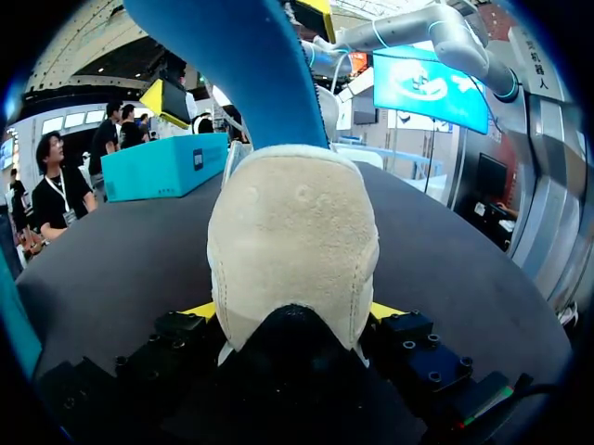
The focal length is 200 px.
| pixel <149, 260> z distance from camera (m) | 0.185 |
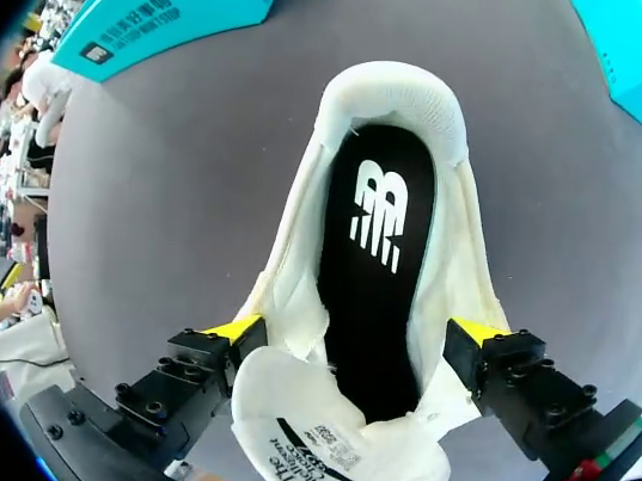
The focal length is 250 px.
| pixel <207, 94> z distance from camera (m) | 0.195 |
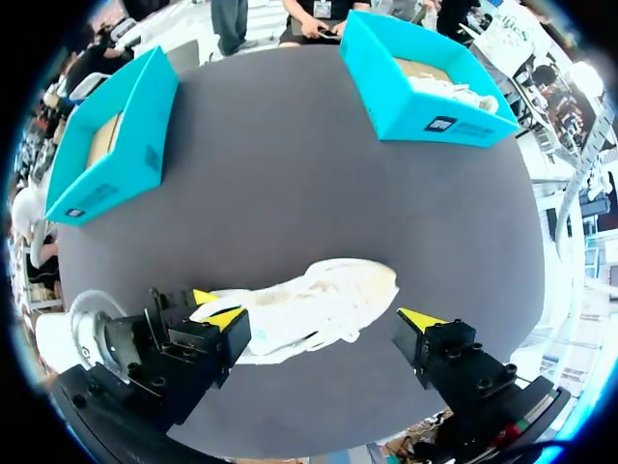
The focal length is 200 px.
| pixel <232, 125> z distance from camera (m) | 0.301 |
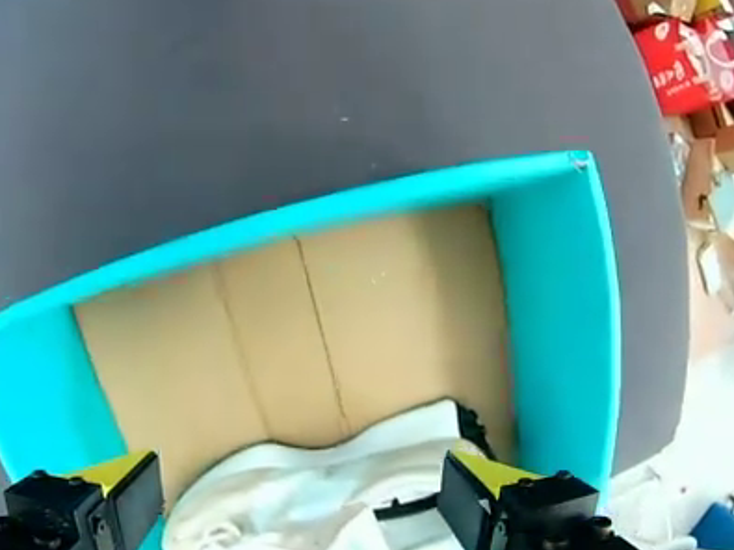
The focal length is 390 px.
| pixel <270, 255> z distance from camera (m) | 0.279 |
